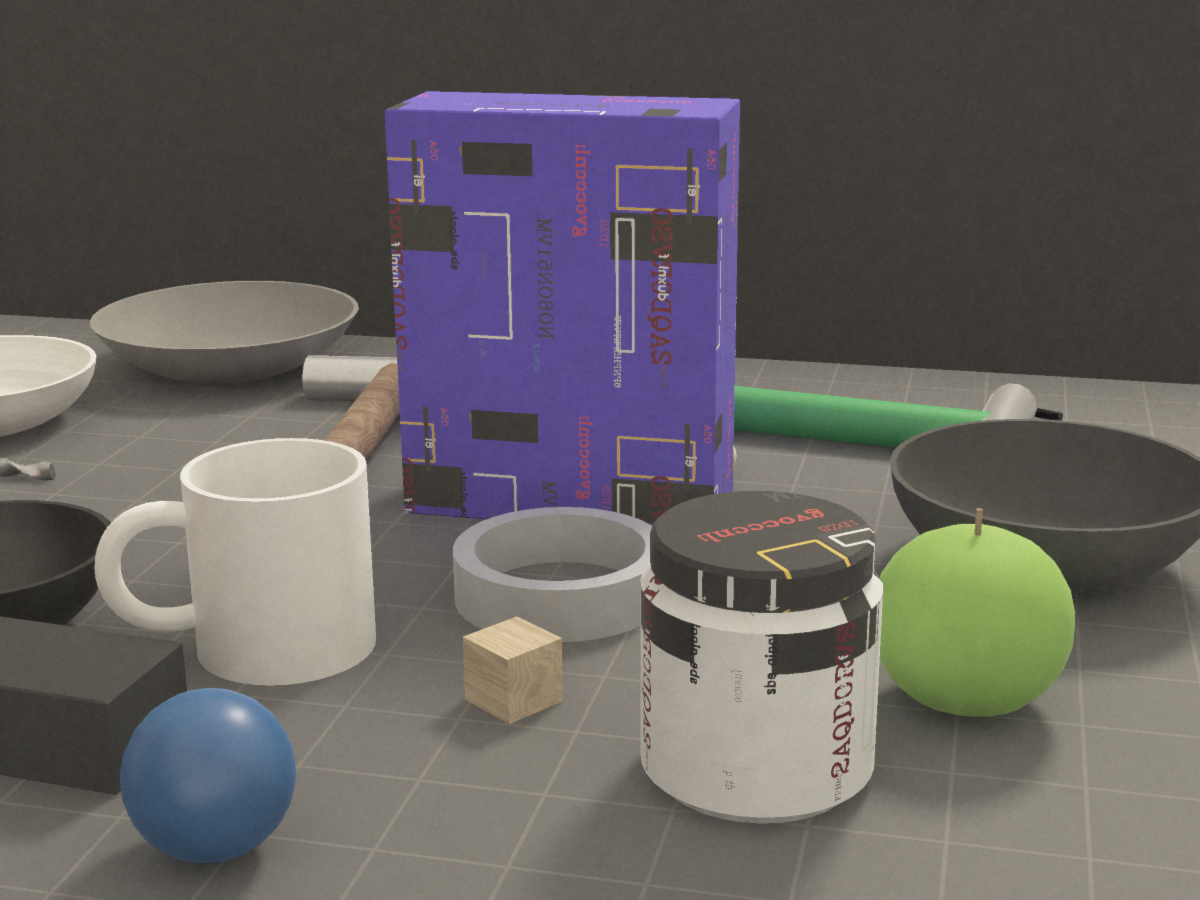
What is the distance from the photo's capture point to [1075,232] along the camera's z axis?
129.4 cm

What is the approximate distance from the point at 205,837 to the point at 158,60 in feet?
3.300

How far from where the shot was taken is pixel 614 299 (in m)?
0.806

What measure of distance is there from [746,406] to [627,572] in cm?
25.2

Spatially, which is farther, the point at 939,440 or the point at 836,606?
the point at 939,440

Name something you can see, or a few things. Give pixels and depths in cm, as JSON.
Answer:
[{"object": "bowl", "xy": [1058, 492], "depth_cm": 84.3}, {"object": "mug", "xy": [263, 561], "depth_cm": 67.5}]

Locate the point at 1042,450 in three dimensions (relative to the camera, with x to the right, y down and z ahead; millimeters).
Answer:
(218, 0, 850)

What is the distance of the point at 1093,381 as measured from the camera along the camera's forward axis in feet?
3.503

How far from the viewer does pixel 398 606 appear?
0.763 meters

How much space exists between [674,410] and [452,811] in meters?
0.274

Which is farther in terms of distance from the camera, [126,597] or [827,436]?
[827,436]

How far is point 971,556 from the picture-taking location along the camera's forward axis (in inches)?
25.11

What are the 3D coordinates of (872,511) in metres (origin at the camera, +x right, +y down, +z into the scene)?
(0.137, 0.031, 0.866)

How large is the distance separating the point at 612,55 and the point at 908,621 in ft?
2.595

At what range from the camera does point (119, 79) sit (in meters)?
1.433

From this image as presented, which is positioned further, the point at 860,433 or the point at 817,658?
the point at 860,433

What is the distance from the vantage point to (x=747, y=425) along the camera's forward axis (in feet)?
3.183

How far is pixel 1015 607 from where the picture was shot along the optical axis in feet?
2.058
